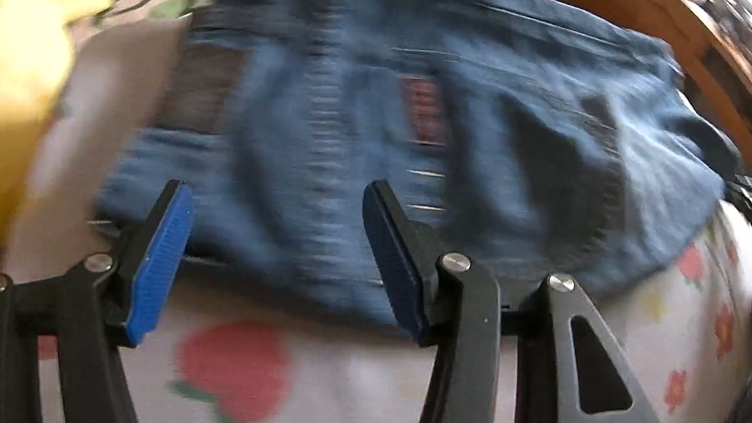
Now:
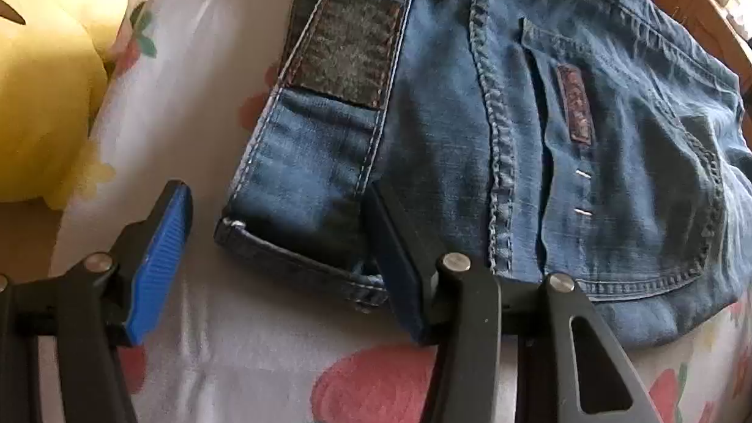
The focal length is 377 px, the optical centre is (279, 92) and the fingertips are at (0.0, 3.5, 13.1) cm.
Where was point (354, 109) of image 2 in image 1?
[196, 136]
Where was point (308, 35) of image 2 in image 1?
[167, 88]
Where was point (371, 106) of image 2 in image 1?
[211, 132]
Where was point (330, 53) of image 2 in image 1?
[182, 100]
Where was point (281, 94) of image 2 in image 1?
[141, 132]
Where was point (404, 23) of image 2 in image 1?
[246, 67]
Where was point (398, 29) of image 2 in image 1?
[239, 72]
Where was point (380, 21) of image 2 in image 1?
[225, 68]
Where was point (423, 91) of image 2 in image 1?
[256, 118]
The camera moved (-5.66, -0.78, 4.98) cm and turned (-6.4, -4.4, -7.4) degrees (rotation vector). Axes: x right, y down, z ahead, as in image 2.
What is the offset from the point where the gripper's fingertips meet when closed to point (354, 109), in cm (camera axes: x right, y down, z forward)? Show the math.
Same point in image 1: (196, 136)
Lens distortion: small
Corrected for the turn = (196, 136) rotated by (6.4, 4.4, 7.4) degrees = (224, 84)
Shift in x = 224 − 354 = -130 px
Pixels from centre = 224 − 279 = -55 px
Depth = (focal length × move right − pixels from centre × move ahead) ÷ shift = (377 × (-5.66) − (-55) × 4.98) ÷ (-130) = (-2133.82 − (-273.9)) ÷ (-130) = -1859.92 ÷ (-130) = 14.3 cm
Right of the camera = (x − centre x) × depth ÷ focal length = (354 − 279) × 14.3 ÷ 377 = 2.8 cm
Down from the camera = (y − centre y) × depth ÷ focal length = (109 − 92) × 14.3 ÷ 377 = 0.6 cm
Offset = (right, down, depth) − fingertips = (2.8, 0.6, 14.3) − (0.0, 3.5, 13.1) = (2.8, -2.9, 1.2) cm
Would the fingertips close on that exact spot? no
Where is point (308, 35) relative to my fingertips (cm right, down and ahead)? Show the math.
Same point in image 1: (167, 88)
Lens distortion: small
Corrected for the turn = (167, 88) rotated by (6.4, 4.4, 7.4) degrees = (201, 34)
Shift in x = 201 − 308 = -107 px
Pixels from centre = 201 − 279 = -78 px
Depth = (focal length × move right − pixels from centre × move ahead) ÷ shift = (377 × (-5.66) − (-78) × 4.98) ÷ (-107) = (-2133.82 − (-388.44)) ÷ (-107) = -1745.38 ÷ (-107) = 16.3 cm
Right of the camera = (x − centre x) × depth ÷ focal length = (308 − 279) × 16.3 ÷ 377 = 1.3 cm
Down from the camera = (y − centre y) × depth ÷ focal length = (35 − 92) × 16.3 ÷ 377 = -2.5 cm
Offset = (right, down, depth) − fingertips = (1.3, -2.5, 16.3) − (0.0, 3.5, 13.1) = (1.3, -6.0, 3.2) cm
Would the fingertips close on that exact spot? no
